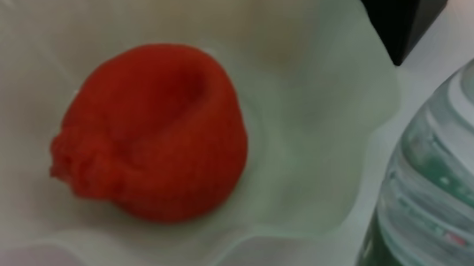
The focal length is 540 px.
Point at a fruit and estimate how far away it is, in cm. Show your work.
Location: (149, 135)
Edges: (75, 99), (244, 162)
Apparent size = √((244 - 75)² + (162 - 99)²) = 180 px
True size ≈ 8.3 cm
Distance = focal length × true size / apparent size = 540 × 8.3 / 180 = 24.9 cm
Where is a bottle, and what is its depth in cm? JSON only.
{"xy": [461, 232], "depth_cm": 15.2}
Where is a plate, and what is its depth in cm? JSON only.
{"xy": [292, 144], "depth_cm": 30.5}
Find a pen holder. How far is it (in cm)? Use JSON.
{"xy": [399, 3], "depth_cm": 30.4}
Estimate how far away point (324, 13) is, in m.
0.30
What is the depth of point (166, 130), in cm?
23.8
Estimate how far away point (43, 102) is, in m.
0.30
